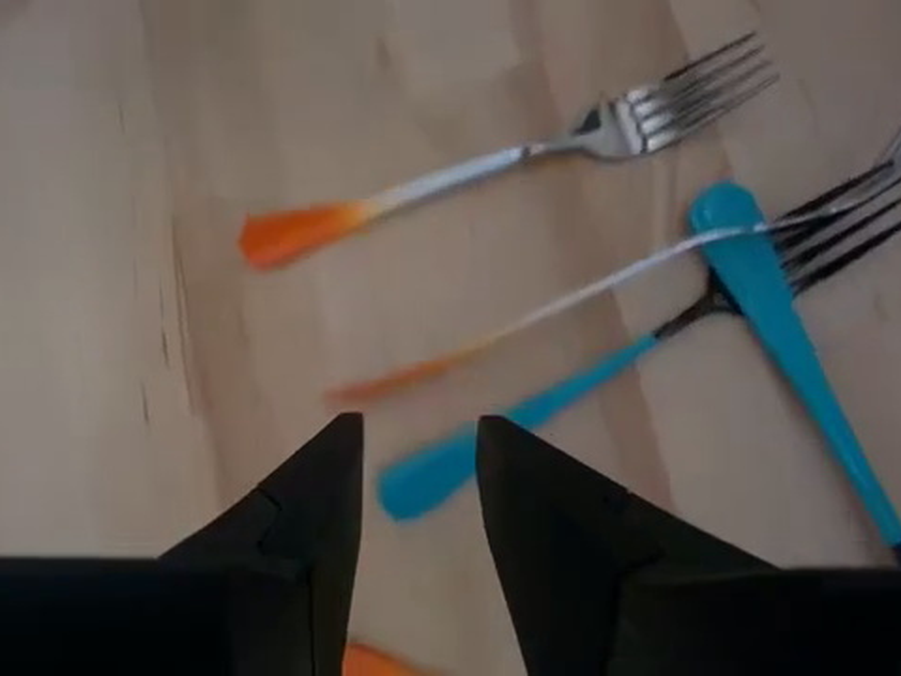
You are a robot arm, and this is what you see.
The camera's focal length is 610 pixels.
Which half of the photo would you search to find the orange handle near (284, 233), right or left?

left

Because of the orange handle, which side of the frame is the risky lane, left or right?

left

